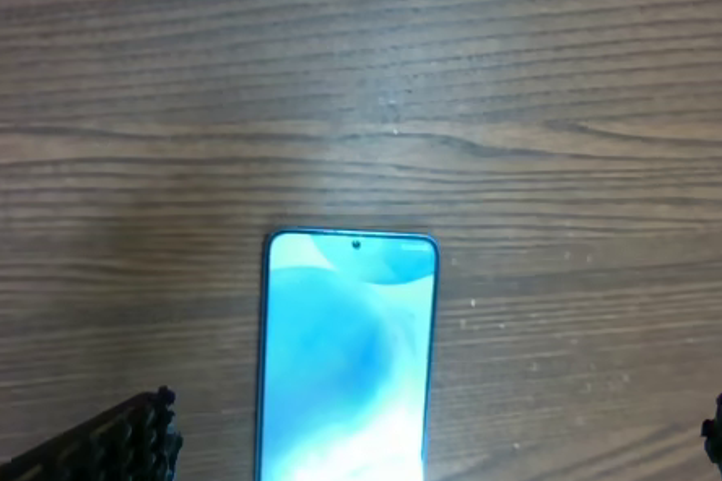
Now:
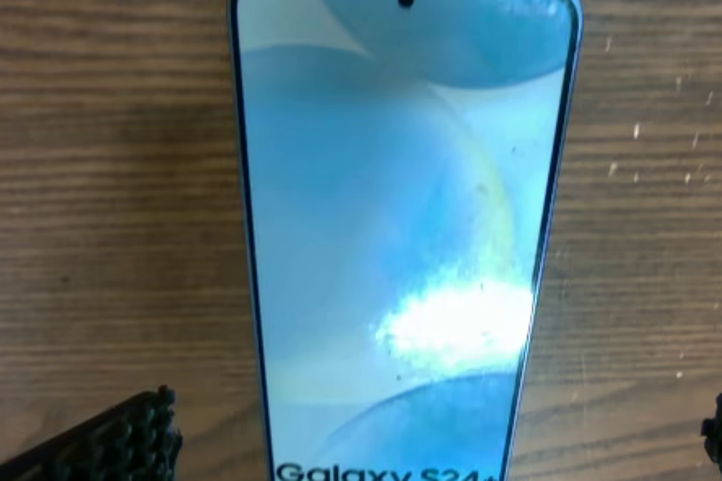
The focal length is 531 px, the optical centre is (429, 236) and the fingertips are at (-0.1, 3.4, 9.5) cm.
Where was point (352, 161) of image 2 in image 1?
[325, 325]
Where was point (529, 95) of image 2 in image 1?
[416, 287]
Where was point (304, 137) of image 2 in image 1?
[300, 313]
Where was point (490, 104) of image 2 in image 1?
[397, 292]
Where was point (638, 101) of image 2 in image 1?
[470, 287]
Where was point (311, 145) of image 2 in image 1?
[303, 317]
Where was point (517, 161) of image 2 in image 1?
[413, 321]
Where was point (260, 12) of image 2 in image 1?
[282, 250]
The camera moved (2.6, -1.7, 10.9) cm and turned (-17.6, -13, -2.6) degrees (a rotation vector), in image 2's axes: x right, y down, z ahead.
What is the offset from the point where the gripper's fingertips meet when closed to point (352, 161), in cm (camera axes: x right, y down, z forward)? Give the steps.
In image 1: (325, 325)
Lens distortion: small
With the camera's turn undone = (325, 325) rotated by (17.6, 13, 2.6) degrees = (448, 158)
Disparity in x = 448 − 352 = 96 px
Pixels from centre = 448 − 429 = 19 px
Depth = (focal length × move right − pixels from centre × move ahead) ÷ disparity = (531 × 2.6 − 19 × 10.9) ÷ 96 = (1380.6 − 207.1) ÷ 96 = 1173.5 ÷ 96 = 12.2 cm
Right of the camera = (x − centre x) × depth ÷ focal length = (352 − 429) × 12.2 ÷ 531 = -1.8 cm
Down from the camera = (y − centre y) × depth ÷ focal length = (161 − 236) × 12.2 ÷ 531 = -1.7 cm
From the fingertips = (right, down, depth) − fingertips = (-1.8, -1.7, 12.2) − (-0.1, 3.4, 9.5) = (-1.7, -5.1, 2.7) cm
Between the fingers? no
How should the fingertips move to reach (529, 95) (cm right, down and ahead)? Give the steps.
In image 1: (416, 287)
Lens distortion: small
With the camera's turn undone = (416, 287) rotated by (17.6, 13, 2.6) degrees = (541, 123)
Disparity in y = 123 − 95 = 28 px
Pixels from centre = 123 − 236 = -113 px
Depth = (focal length × move down − pixels from centre × move ahead) ÷ disparity = (531 × (-1.7) − (-113) × 10.9) ÷ 28 = (-902.7 − (-1231.7)) ÷ 28 = 329 ÷ 28 = 11.8 cm
Right of the camera = (x − centre x) × depth ÷ focal length = (529 − 429) × 11.8 ÷ 531 = 2.2 cm
Down from the camera = (y − centre y) × depth ÷ focal length = (95 − 236) × 11.8 ÷ 531 = -3.1 cm
From the fingertips = (right, down, depth) − fingertips = (2.2, -3.1, 11.8) − (-0.1, 3.4, 9.5) = (2.3, -6.5, 2.3) cm
Between the fingers? no
